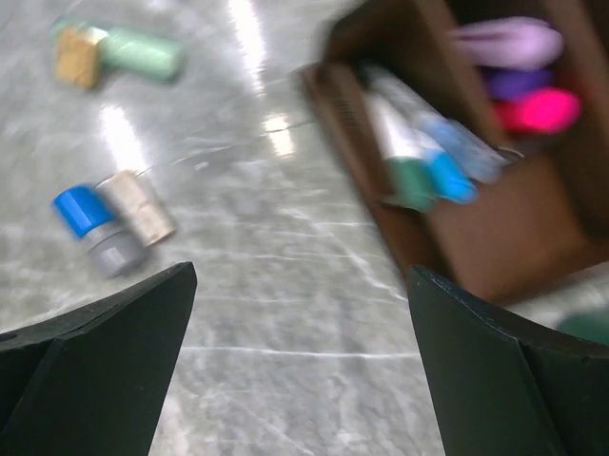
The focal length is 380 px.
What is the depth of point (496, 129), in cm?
19.2
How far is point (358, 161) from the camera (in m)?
0.27
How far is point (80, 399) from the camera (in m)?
0.08
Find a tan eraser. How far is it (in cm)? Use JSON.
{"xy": [77, 66], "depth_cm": 25.0}
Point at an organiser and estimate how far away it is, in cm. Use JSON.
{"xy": [536, 225], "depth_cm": 21.8}
